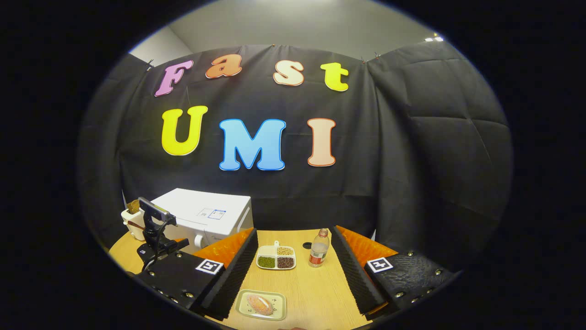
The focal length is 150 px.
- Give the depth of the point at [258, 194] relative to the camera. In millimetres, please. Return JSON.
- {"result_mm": 701}
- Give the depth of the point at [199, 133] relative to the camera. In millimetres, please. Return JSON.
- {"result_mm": 602}
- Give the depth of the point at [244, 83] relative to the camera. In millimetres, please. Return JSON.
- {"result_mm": 618}
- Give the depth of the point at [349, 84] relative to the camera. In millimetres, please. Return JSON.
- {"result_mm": 721}
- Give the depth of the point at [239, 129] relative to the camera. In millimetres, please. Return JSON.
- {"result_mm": 647}
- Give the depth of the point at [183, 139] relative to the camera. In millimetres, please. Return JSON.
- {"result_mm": 584}
